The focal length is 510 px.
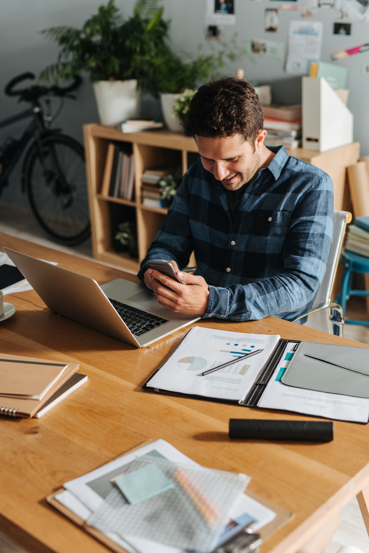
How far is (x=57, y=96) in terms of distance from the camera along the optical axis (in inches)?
147

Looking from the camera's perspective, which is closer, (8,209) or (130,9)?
(130,9)

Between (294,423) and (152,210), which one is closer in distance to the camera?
(294,423)

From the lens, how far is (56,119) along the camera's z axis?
3908mm

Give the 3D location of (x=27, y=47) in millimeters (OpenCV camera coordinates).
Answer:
(-1197, -1748, 3883)

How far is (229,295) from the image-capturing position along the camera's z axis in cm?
115

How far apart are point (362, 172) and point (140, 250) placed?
138cm

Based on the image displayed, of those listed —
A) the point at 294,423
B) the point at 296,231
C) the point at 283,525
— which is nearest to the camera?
the point at 283,525

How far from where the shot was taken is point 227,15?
2.81 m

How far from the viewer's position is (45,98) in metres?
3.88

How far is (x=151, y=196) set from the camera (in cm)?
299

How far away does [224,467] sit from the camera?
0.71 m

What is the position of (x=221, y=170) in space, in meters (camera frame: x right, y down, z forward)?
(0.09, -0.27, 1.30)

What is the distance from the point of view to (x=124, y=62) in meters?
2.94

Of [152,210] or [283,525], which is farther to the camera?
[152,210]

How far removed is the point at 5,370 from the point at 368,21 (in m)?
2.30

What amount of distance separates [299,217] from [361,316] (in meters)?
1.48

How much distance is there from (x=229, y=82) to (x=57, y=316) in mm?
723

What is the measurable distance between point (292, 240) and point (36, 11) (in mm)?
3310

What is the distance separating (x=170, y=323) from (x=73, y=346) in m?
0.22

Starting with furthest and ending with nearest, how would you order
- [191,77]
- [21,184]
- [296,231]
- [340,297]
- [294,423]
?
[21,184]
[191,77]
[340,297]
[296,231]
[294,423]

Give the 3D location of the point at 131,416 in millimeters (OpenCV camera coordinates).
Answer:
(-86, 231, 835)

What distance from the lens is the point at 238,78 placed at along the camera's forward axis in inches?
52.1
